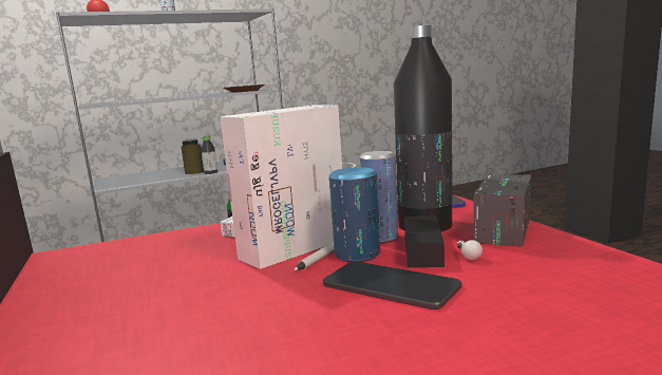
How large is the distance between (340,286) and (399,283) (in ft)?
0.23

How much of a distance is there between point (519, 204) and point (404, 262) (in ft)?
0.58

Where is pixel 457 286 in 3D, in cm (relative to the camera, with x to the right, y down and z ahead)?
(14.5, 11.4, 57.7)

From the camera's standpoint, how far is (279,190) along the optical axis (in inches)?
27.44

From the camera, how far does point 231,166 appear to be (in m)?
0.69

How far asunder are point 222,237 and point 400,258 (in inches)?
12.62

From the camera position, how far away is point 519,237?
0.71 metres

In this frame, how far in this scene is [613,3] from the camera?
2.50 m

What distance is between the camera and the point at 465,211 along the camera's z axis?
899mm

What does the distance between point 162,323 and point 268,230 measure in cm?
19.7

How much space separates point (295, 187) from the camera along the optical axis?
71.5 centimetres

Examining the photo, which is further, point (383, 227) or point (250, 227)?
point (383, 227)

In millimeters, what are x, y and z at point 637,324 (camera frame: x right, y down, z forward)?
(293, 132, 482)

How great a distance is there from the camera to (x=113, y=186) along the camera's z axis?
1908 mm

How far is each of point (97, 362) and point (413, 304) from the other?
32.7 cm

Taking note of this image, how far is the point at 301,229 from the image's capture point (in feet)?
2.40

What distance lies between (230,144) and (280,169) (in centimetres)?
7.5

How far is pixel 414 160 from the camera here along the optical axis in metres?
0.78

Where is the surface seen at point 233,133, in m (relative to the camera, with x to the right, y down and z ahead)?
(-0.129, -0.071, 0.671)

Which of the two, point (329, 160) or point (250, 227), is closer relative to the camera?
point (250, 227)
